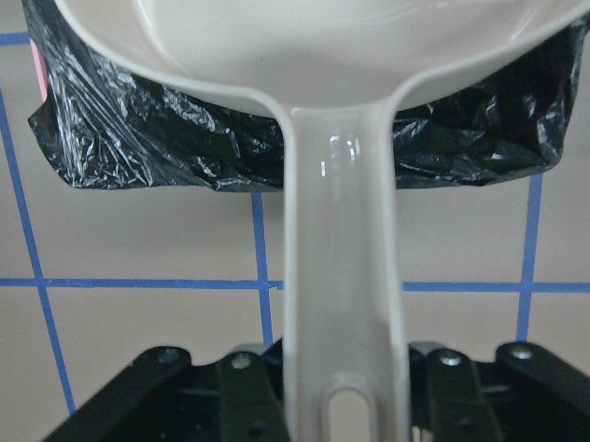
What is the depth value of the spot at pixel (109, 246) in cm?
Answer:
42.8 cm
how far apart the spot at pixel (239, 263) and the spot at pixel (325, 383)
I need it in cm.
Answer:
29.1 cm
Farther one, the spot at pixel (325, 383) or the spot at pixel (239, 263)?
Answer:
the spot at pixel (239, 263)
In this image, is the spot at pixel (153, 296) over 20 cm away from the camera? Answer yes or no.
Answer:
yes
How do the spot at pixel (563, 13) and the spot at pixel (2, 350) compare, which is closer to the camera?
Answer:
the spot at pixel (563, 13)
